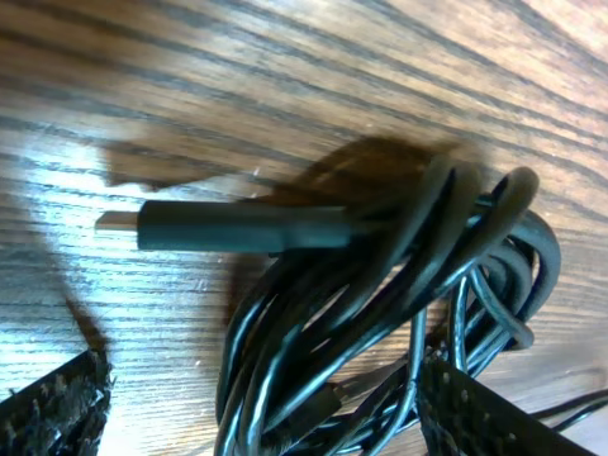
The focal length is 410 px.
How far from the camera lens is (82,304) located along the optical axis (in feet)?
0.268

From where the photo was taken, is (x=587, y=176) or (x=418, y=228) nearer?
(x=418, y=228)

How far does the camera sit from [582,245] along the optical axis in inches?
5.88

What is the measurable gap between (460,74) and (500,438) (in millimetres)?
65

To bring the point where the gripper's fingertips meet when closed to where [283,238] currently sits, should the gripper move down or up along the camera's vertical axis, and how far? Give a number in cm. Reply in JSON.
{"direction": "up", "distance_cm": 3.2}

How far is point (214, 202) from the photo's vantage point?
7.9cm

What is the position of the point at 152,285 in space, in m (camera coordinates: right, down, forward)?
(-0.033, 0.012, 0.086)

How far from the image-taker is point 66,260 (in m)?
0.074

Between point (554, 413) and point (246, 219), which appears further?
point (554, 413)

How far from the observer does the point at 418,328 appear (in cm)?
12.4

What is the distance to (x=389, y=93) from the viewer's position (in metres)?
0.079

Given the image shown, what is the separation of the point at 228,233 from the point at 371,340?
3.4 cm

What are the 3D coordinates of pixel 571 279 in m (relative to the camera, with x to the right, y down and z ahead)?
(0.101, 0.020, 0.164)

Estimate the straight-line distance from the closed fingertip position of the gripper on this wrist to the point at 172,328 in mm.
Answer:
25

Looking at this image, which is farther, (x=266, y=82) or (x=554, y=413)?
(x=554, y=413)

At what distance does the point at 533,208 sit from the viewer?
0.404 feet

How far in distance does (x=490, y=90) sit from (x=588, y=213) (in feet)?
0.243

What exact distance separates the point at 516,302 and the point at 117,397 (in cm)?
11.4

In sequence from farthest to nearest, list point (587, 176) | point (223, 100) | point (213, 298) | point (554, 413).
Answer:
point (554, 413)
point (587, 176)
point (213, 298)
point (223, 100)

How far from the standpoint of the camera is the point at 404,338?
145 millimetres

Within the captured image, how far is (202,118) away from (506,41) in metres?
0.060

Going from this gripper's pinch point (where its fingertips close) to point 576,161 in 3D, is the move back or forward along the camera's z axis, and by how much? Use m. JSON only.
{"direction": "forward", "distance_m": 0.021}

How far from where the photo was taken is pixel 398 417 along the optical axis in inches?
5.38

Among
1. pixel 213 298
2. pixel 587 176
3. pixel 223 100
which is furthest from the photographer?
pixel 587 176

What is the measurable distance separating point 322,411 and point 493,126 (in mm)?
85

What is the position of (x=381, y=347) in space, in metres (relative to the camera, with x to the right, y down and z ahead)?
(0.026, 0.041, 0.143)

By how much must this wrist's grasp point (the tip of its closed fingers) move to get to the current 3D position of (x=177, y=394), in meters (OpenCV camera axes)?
(-0.027, 0.014, 0.021)
